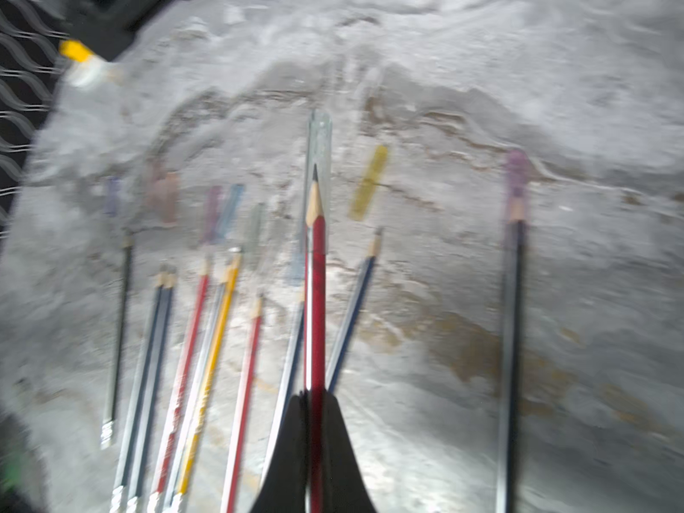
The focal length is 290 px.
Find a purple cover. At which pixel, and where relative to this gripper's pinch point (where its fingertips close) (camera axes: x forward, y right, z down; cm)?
[515, 172], offset (6.4, 9.8, -9.1)

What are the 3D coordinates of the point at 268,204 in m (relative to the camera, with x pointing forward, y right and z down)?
(0.223, -0.060, -0.039)

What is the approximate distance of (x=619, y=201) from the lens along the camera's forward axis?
14.0 cm

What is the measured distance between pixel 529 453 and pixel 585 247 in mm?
90

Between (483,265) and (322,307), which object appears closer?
(322,307)

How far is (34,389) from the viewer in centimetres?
30.4

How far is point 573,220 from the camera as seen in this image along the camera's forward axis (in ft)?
0.477

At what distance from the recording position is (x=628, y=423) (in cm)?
12.5

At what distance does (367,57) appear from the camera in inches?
8.45

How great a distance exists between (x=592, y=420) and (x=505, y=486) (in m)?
0.045

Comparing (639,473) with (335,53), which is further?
(335,53)

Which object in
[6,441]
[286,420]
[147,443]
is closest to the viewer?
[286,420]

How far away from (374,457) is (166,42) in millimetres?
471

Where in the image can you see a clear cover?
(319, 137)

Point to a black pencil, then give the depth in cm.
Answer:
[511,332], 14.5 cm

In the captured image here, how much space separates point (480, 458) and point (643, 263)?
10.6 centimetres

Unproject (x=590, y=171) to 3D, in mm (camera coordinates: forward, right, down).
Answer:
(147, 118, -38)

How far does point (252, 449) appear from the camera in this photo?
0.185 meters

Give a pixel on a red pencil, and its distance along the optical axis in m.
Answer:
(316, 274), 0.092 m

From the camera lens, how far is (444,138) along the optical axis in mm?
178

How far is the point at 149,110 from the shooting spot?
33.0cm
